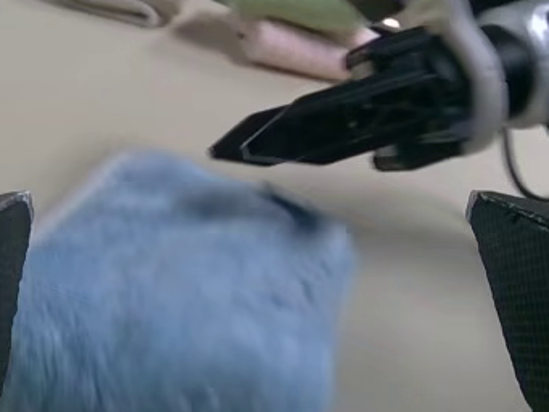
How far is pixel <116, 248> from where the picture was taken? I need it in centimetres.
Roughly 21.0 cm from the viewpoint.
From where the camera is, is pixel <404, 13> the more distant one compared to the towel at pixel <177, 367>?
yes
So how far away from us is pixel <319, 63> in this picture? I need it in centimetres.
I'd say 57.7 cm.
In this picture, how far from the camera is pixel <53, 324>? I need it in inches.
It's 6.8 in away.
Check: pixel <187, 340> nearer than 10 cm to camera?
no
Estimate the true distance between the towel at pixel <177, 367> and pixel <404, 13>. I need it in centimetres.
Roughly 20.4 cm.
